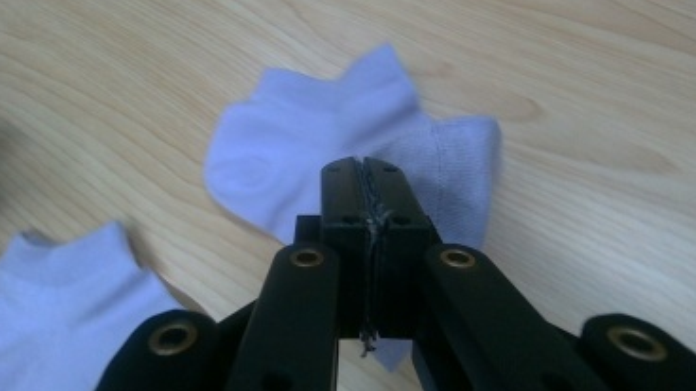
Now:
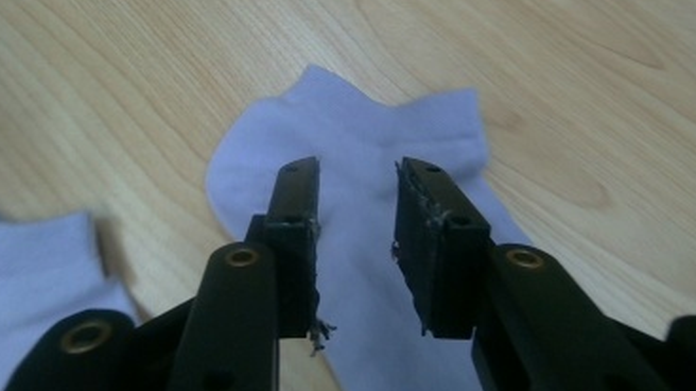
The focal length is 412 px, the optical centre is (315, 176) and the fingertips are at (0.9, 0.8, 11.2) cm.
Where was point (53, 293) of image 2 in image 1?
[103, 289]
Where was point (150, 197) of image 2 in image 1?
[164, 202]
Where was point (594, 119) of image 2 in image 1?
[513, 49]
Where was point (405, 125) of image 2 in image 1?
[344, 89]
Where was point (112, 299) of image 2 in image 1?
[149, 284]
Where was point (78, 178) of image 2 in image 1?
[109, 202]
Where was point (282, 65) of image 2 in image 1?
[247, 75]
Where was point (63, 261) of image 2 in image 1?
[106, 263]
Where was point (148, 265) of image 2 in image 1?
[171, 253]
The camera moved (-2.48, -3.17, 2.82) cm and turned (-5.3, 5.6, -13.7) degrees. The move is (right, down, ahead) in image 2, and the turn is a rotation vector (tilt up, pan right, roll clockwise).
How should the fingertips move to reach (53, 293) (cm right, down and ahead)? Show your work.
Match in image 1: (103, 289)
Lens distortion: small
With the camera's turn undone = (103, 289) rotated by (5.3, -5.6, 13.7) degrees = (36, 195)
Disparity in y = 195 - 293 = -98 px
Pixels from centre = 195 - 176 = 19 px
Depth = (focal length * move down - pixels from centre * move ahead) / disparity = (412 * (-3.17) - 19 * 2.82) / (-98) = (-1306.04 - 53.58) / (-98) = -1359.62 / (-98) = 13.9 cm
Right of the camera = (x - centre x) * depth / focal length = (53 - 315) * 13.9 / 412 = -8.8 cm
Down from the camera = (y - centre y) * depth / focal length = (293 - 176) * 13.9 / 412 = 3.9 cm
Offset = (right, down, depth) - fingertips = (-8.8, 3.9, 13.9) - (0.9, 0.8, 11.2) = (-9.7, 3.1, 2.7) cm
Is that point where the fingertips would close? no
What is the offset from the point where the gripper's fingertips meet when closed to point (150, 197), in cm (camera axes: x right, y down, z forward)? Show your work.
Match in image 1: (164, 202)
Lens distortion: small
With the camera's turn undone = (164, 202) rotated by (5.3, -5.6, 13.7) degrees = (119, 121)
Disparity in y = 121 - 197 = -76 px
Pixels from centre = 121 - 176 = -55 px
Depth = (focal length * move down - pixels from centre * move ahead) / disparity = (412 * (-3.17) - (-55) * 2.82) / (-76) = (-1306.04 - (-155.1)) / (-76) = -1150.94 / (-76) = 15.1 cm
Right of the camera = (x - centre x) * depth / focal length = (150 - 315) * 15.1 / 412 = -6.0 cm
Down from the camera = (y - centre y) * depth / focal length = (197 - 176) * 15.1 / 412 = 0.8 cm
Offset = (right, down, depth) - fingertips = (-6.0, 0.8, 15.1) - (0.9, 0.8, 11.2) = (-6.9, 0.0, 3.9) cm
Is that point where the fingertips would close? no
